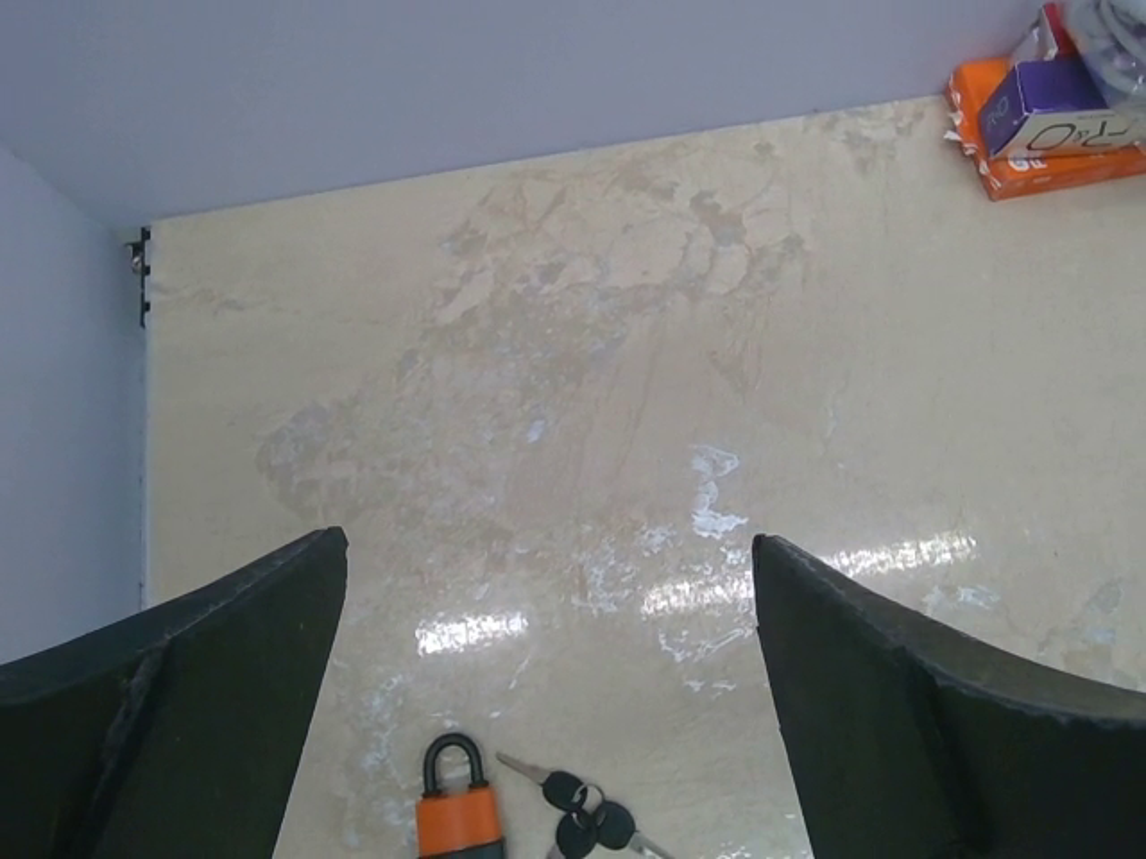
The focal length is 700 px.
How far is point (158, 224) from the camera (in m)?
0.494
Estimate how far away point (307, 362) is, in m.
0.461
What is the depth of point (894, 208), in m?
0.489
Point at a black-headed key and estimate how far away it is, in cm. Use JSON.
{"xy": [575, 822], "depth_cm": 37.2}
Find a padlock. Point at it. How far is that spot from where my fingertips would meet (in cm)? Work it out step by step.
Where the fingertips would meet: pixel (545, 550), depth ~ 14.8 cm
Padlock: pixel (459, 824), depth ~ 35.9 cm
Forward = object depth - fingertip depth = 35.9 - 14.8 = 21.1 cm
Right of the fingertips ~ -5.7 cm
Down from the fingertips ~ 17.7 cm
Straight-line distance = sqrt(forward**2 + right**2 + down**2) = sqrt(21.1**2 + (-5.7)**2 + 17.7**2) = 28.1 cm
